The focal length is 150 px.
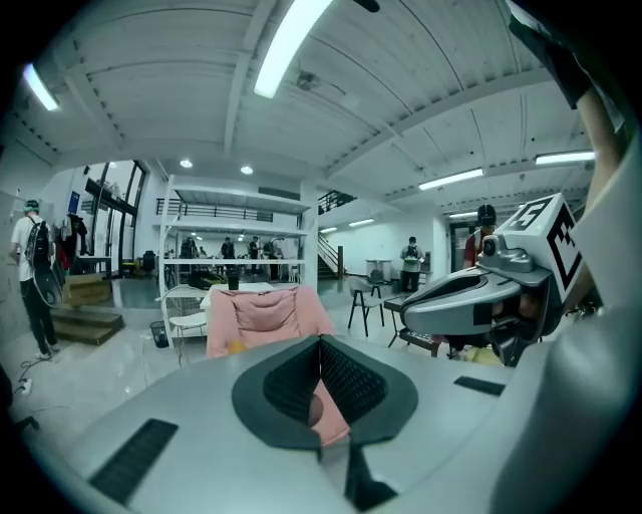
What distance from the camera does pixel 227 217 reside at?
20.438 feet

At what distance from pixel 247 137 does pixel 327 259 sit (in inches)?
176.63

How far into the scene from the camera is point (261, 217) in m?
7.067

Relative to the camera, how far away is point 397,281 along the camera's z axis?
4699 millimetres

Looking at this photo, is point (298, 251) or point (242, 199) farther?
point (298, 251)

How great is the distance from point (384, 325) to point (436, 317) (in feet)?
8.750

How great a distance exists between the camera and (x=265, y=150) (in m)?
2.249

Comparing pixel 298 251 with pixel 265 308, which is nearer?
pixel 265 308

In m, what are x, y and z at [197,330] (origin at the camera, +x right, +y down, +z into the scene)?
(-1.565, 0.918, 1.501)

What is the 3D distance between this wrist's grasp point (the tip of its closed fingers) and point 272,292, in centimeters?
88.0

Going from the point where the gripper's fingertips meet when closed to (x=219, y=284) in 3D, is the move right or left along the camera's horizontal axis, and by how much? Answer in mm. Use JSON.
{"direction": "left", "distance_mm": 1113}

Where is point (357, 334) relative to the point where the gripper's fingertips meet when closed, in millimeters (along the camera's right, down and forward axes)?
(538, 1094, 1995)

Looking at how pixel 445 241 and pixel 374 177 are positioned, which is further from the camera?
pixel 445 241

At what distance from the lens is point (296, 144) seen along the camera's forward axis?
2153 mm

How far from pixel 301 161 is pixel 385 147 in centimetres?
155.1

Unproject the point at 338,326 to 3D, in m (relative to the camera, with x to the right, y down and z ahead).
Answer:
(0.290, 1.140, 2.394)

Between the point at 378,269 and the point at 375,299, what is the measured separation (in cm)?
298.9

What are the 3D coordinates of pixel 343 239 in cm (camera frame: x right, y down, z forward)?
(95.7, -80.2, 639.8)

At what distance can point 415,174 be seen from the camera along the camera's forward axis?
275.5 centimetres

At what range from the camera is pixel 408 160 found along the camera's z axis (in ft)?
7.678

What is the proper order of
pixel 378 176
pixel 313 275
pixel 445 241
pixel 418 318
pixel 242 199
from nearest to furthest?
pixel 418 318, pixel 242 199, pixel 313 275, pixel 378 176, pixel 445 241

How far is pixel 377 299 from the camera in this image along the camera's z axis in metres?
2.226

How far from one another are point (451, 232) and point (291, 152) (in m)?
6.247

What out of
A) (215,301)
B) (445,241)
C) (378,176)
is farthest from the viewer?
(445,241)

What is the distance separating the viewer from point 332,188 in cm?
316.8

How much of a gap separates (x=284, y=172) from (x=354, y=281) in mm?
2311

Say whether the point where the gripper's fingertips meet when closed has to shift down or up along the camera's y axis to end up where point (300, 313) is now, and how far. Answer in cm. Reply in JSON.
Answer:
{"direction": "down", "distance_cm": 29.2}
